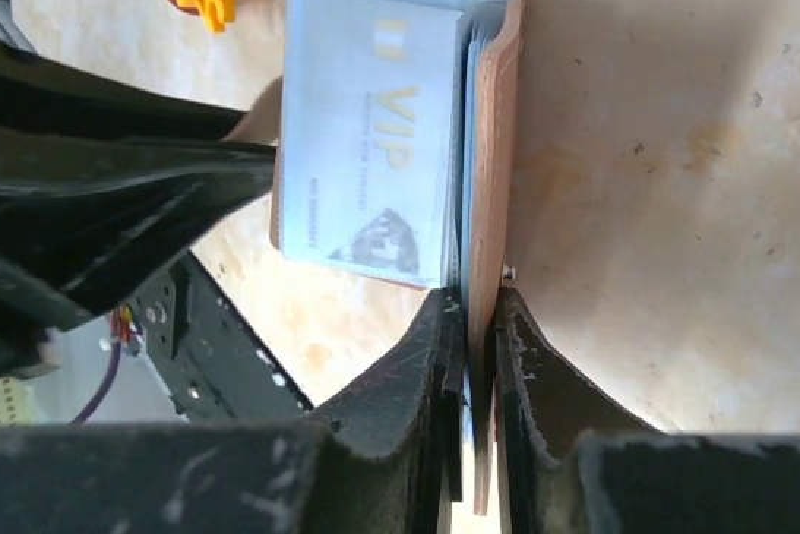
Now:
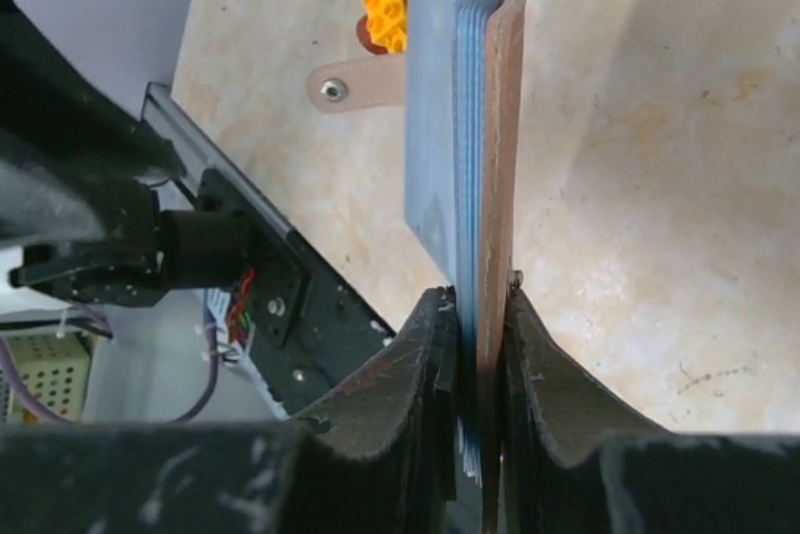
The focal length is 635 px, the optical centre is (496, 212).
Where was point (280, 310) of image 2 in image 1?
[161, 318]
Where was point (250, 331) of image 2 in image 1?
[143, 333]
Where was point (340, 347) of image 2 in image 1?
[230, 367]
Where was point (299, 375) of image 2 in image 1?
[194, 392]
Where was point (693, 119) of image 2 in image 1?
[621, 186]
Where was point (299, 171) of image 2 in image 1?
hidden
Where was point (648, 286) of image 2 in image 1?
hidden
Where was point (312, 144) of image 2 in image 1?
hidden
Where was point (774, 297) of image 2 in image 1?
hidden
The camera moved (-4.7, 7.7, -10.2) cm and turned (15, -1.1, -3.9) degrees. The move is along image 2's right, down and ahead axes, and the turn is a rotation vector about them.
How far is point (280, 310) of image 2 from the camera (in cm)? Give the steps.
In image 1: (161, 318)
Lens distortion: small
Without the rotation = (161, 318) rotated by (-15, 1.1, 3.9) degrees = (138, 473)
Shift in y = 473 − 310 = 163 px
Pixels from centre = 473 − 212 = 261 px
Depth = (focal length × move down − pixels from centre × move ahead) / shift = (635 × 7.7 − 261 × (-10.2)) / 163 = (4889.5 − (-2662.2)) / 163 = 7551.7 / 163 = 46.3 cm
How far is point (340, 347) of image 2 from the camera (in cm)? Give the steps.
In image 1: (230, 367)
Lens distortion: small
Without the rotation = (230, 367) rotated by (-15, 1.1, 3.9) degrees = (201, 537)
Shift in y = 537 − 347 = 190 px
Pixels from centre = 537 − 212 = 325 px
Depth = (focal length × move down − pixels from centre × move ahead) / shift = (635 × 7.7 − 325 × (-10.2)) / 190 = (4889.5 − (-3315)) / 190 = 8204.5 / 190 = 43.2 cm
